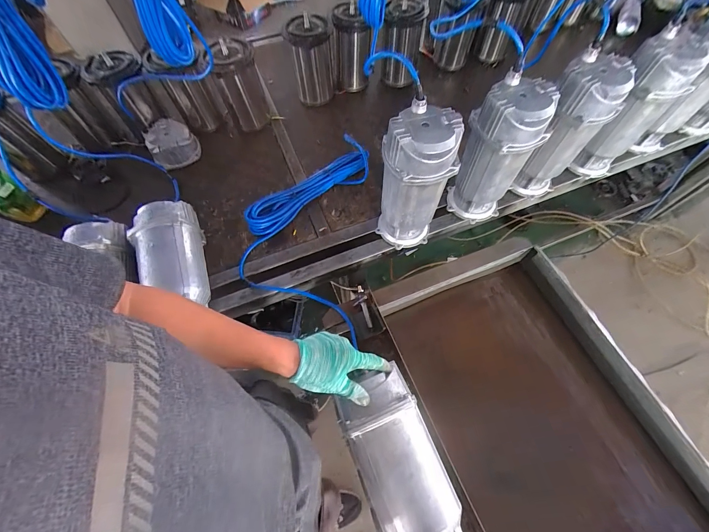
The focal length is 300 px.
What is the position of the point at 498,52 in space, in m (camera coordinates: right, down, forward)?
(0.507, -0.751, 1.048)

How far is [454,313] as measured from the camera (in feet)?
2.541

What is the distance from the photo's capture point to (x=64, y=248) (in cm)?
29.8

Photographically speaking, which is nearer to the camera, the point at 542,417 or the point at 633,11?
the point at 542,417

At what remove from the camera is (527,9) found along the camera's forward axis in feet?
3.356

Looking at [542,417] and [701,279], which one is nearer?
[542,417]

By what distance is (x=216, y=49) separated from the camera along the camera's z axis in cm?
81.7

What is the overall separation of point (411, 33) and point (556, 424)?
1108 millimetres

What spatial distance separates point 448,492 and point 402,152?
52.6cm

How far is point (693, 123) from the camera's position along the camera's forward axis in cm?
87.4

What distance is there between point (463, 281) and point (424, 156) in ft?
1.273

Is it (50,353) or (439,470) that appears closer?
(50,353)

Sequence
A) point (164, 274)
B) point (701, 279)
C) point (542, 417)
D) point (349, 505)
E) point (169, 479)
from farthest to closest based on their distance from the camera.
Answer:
point (701, 279), point (349, 505), point (542, 417), point (164, 274), point (169, 479)

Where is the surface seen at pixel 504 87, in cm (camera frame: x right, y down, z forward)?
(27.6, -32.6, 54.7)

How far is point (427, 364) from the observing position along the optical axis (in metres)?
0.778

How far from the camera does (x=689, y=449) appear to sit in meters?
0.557

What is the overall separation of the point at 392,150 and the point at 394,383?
0.393m

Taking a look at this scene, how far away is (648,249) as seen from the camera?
1.665 meters

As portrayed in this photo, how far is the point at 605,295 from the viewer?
64.61 inches

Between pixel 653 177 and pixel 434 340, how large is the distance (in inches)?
76.05

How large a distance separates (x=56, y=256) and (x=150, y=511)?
254 mm

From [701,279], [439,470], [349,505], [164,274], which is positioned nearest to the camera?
[439,470]

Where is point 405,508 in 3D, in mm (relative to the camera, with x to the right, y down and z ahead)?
(72, 340, 418)
